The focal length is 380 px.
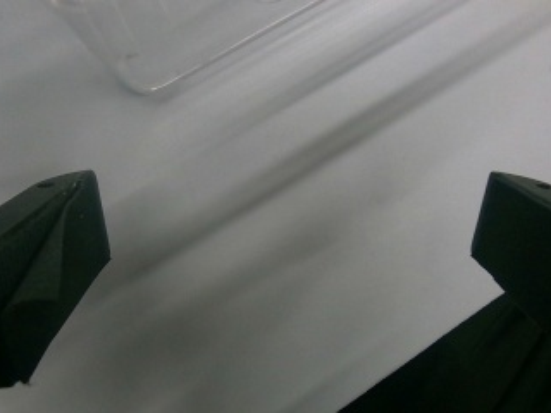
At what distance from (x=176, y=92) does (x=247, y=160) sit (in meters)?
0.042

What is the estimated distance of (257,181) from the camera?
160mm

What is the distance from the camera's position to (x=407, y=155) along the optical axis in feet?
0.525

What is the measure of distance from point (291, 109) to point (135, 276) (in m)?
0.096

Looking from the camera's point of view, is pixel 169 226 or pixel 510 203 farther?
pixel 169 226

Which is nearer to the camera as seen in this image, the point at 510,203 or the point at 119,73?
the point at 510,203

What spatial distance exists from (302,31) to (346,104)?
38mm

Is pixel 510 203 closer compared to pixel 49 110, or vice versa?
pixel 510 203

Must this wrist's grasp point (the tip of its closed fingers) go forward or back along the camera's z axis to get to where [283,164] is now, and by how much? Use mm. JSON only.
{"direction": "forward", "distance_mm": 52}

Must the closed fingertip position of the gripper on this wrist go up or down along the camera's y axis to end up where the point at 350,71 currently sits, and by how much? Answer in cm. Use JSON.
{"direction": "up", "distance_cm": 5.4}

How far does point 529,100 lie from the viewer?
168 millimetres

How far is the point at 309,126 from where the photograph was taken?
0.529ft

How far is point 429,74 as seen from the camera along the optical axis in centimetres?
16.1

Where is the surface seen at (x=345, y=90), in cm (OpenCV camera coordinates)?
(3.0, -5.0, 16.1)

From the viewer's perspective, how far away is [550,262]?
0.073 m

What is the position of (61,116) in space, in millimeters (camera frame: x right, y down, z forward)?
(-88, -37, 152)

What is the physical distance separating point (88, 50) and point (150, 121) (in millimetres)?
40

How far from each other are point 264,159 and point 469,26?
0.107 metres

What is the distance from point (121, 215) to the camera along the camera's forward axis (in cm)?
15.2

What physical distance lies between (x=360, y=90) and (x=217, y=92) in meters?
0.062

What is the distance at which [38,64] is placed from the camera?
0.156 metres

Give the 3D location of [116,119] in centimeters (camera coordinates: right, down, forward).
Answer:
(-6.6, -3.6, 15.5)

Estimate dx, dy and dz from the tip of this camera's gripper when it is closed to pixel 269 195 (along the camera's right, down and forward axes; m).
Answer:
(-0.007, 0.000, 0.051)

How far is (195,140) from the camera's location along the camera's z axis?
161 mm

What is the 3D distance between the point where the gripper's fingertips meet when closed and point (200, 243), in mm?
63
